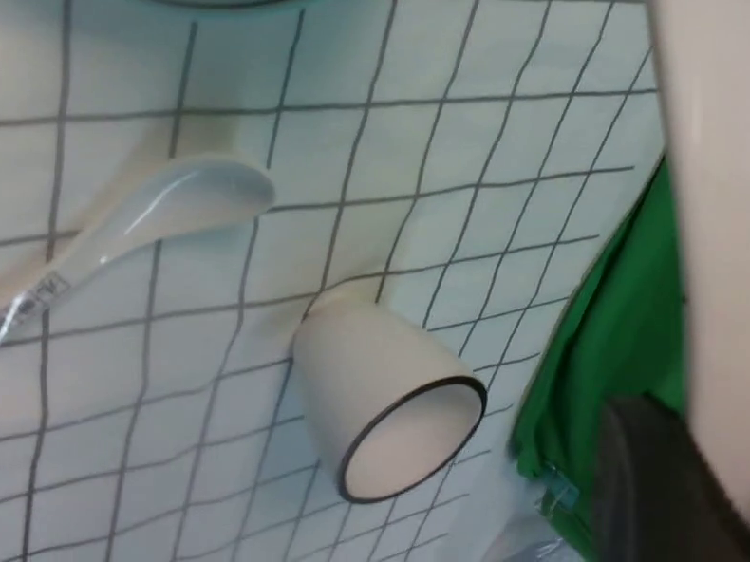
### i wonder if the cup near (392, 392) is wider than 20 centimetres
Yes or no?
No.

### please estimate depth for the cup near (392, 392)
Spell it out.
Thirty-five centimetres.

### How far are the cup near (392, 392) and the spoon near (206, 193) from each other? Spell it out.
Eleven centimetres.

